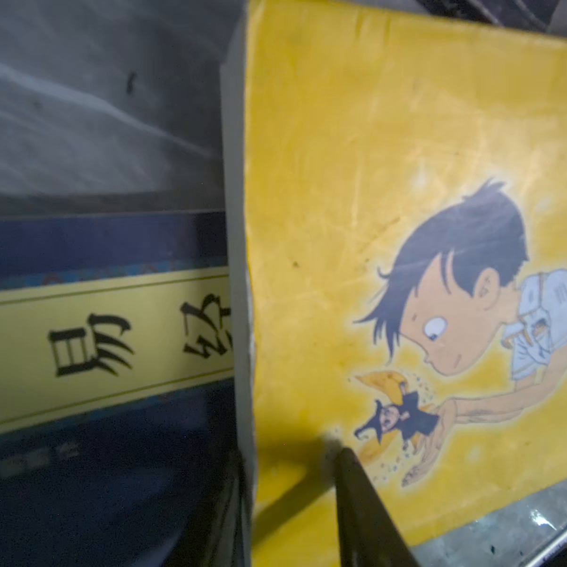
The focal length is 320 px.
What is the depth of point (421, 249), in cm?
8.1
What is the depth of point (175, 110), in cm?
8.0
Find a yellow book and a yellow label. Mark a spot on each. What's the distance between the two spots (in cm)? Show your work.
Yellow book: pixel (496, 249), depth ≈ 8.9 cm
Yellow label: pixel (14, 359), depth ≈ 7.0 cm
Offset in the image plane ≈ 12.2 cm
Depth offset = 8.9 - 7.0 = 1.9 cm
Distance = sqrt(offset in the image plane^2 + depth offset^2) = sqrt(12.2^2 + 1.9^2) = 12.3 cm
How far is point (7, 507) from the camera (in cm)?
7.6
